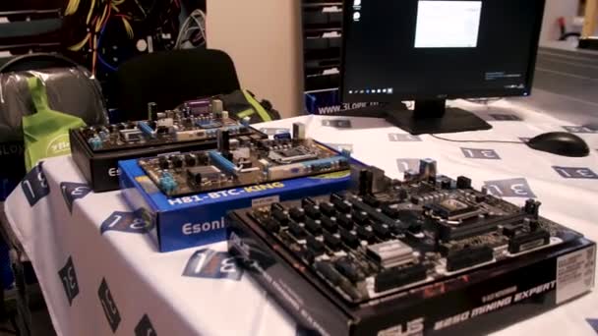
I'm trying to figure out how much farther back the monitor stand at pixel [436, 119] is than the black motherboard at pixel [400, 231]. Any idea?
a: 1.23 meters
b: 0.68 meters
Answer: b
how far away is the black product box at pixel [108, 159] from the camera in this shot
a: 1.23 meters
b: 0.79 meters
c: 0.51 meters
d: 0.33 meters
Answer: a
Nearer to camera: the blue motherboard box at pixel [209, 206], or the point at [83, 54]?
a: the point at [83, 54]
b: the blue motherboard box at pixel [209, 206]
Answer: b
